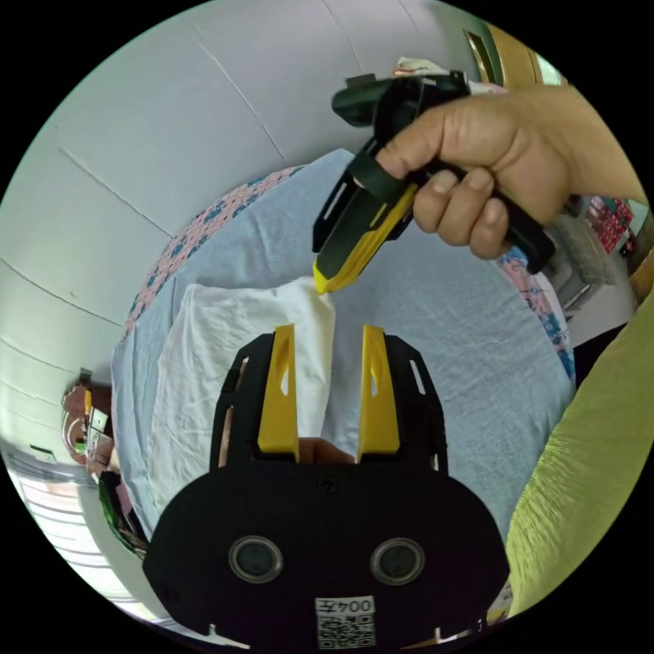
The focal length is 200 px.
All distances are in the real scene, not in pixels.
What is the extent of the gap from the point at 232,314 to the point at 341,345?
24.5 centimetres

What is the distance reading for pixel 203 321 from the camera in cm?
41.7

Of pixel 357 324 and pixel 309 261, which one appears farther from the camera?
pixel 309 261

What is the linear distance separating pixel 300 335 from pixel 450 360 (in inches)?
8.68

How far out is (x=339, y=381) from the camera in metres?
0.271

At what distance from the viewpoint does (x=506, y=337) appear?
20.8cm

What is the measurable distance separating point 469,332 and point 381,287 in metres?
0.148

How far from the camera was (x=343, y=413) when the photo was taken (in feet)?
0.838

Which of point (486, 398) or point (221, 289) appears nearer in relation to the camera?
point (486, 398)

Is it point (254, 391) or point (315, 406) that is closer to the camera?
point (254, 391)

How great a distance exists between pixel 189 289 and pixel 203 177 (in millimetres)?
681

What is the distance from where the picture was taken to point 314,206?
422 mm

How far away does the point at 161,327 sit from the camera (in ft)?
1.795

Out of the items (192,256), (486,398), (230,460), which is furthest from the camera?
(192,256)

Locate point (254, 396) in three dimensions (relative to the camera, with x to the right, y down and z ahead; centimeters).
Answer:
(-3.0, 2.9, 7.5)

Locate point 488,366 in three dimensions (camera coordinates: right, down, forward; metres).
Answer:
(0.218, 0.051, 0.207)

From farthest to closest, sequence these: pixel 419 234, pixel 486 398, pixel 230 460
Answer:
pixel 419 234
pixel 486 398
pixel 230 460

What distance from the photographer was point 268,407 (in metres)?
0.072

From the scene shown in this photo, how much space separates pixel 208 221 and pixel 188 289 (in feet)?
1.274

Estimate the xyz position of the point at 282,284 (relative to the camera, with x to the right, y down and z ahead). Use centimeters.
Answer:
(-8.8, -8.4, 37.6)

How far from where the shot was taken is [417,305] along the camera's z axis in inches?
10.55

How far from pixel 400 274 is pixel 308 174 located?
45.7 cm

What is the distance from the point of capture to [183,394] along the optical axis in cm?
38.5
